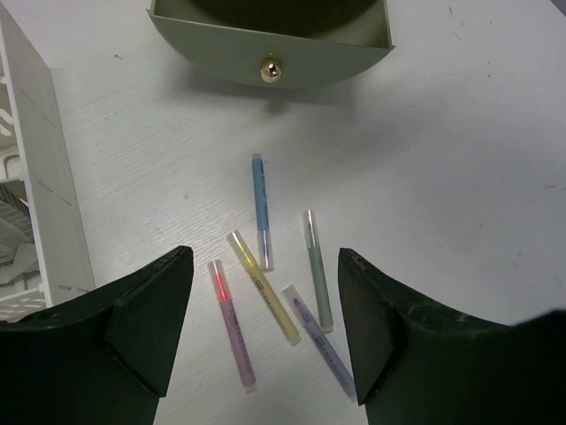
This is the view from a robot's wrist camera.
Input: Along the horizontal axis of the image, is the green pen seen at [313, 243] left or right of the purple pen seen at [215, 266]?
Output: right
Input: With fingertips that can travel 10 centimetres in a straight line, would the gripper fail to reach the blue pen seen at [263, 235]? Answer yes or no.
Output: Yes.
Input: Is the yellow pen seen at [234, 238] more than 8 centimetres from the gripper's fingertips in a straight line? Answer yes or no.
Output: Yes.
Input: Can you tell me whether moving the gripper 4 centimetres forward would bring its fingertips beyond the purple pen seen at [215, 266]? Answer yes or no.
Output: No.
